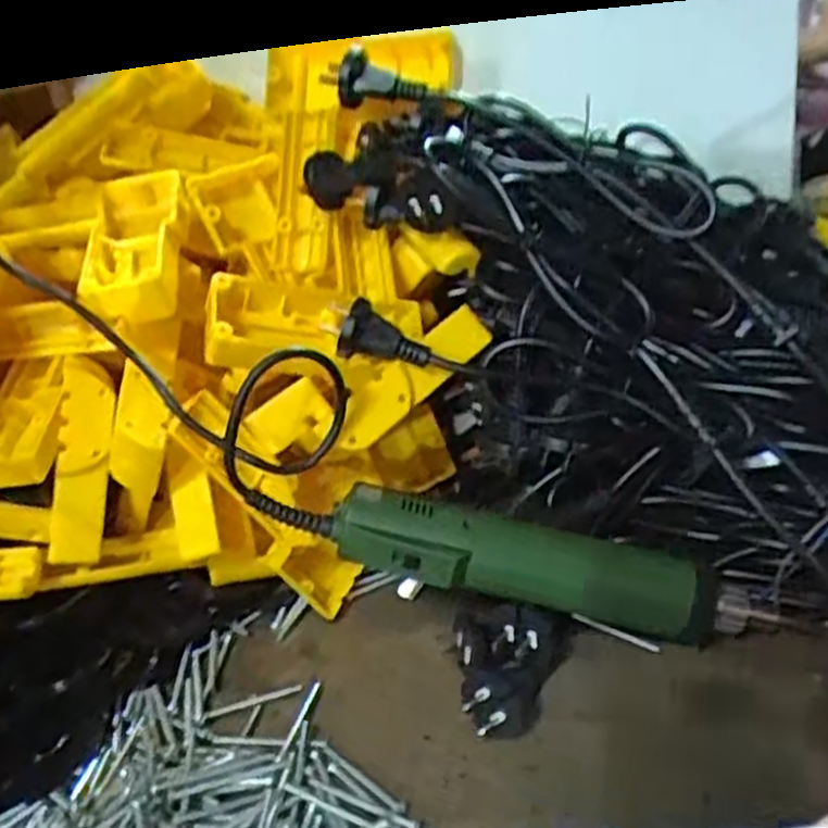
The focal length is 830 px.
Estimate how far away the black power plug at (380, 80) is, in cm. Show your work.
Edge pixels: (347, 50), (428, 96)
True size across the view ≈ 5.0 cm
Size in pixels = √((428 − 347)² + (96 − 50)²) = 93 px
Distance from the camera = focal length × true size / size in pixels = 830 × 5.0 / 93 = 44.6 cm
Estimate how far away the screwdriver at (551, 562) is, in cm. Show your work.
Edge pixels: (332, 520), (722, 610)
True size across the view ≈ 19.5 cm
Size in pixels = √((722 − 332)² + (610 − 520)²) = 400 px
Distance from the camera = focal length × true size / size in pixels = 830 × 19.5 / 400 = 40.5 cm
